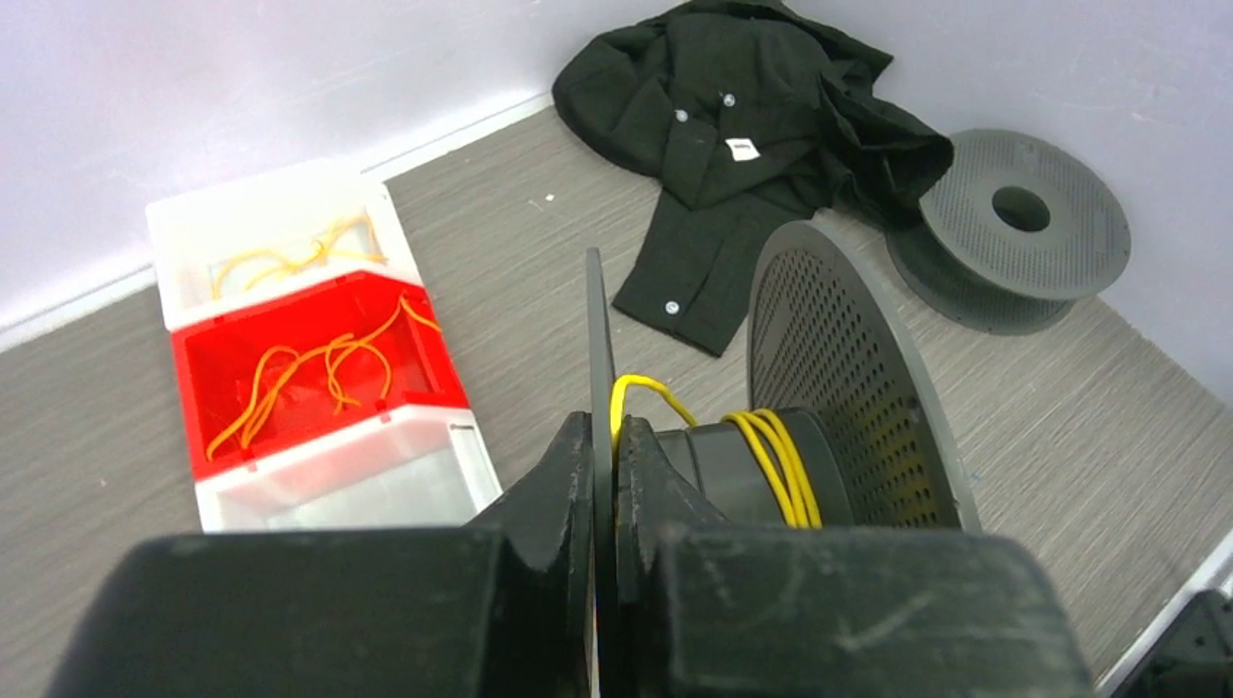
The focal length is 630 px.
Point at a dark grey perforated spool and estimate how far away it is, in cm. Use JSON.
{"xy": [986, 309], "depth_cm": 59.9}
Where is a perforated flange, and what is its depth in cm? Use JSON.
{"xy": [1021, 210], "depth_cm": 59.5}
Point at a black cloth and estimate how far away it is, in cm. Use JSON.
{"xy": [721, 71], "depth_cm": 65.5}
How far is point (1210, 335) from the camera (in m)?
0.582
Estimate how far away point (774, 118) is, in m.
0.645
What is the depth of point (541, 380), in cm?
53.7
